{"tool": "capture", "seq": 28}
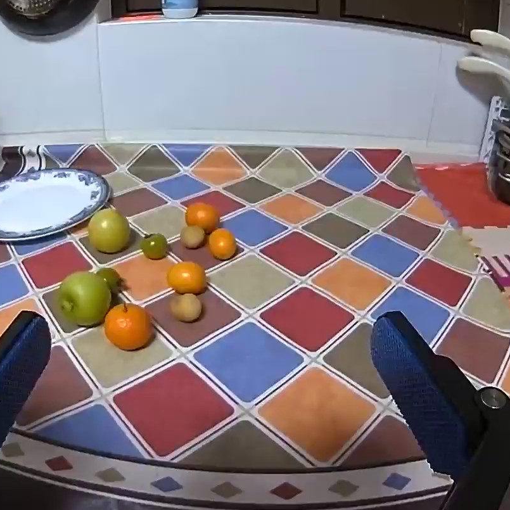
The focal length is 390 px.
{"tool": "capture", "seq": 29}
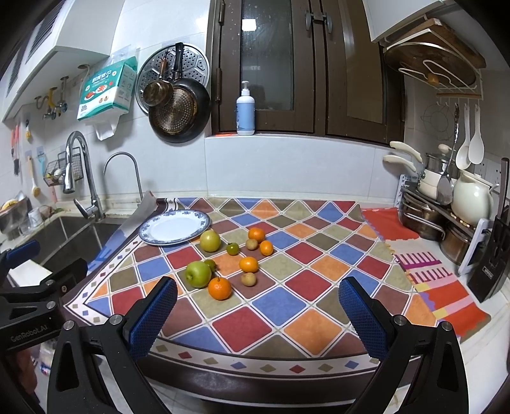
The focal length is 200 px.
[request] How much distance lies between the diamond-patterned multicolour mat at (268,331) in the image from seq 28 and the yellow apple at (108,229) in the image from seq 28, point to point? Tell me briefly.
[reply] That's roughly 206 mm.
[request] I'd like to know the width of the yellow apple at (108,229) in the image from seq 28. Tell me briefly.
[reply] My estimate is 51 mm.
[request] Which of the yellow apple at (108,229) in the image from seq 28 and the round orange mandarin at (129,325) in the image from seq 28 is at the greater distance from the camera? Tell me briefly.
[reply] The yellow apple, it's more distant.
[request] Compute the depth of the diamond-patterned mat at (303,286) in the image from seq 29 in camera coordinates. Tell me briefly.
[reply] Estimated at 346 mm.
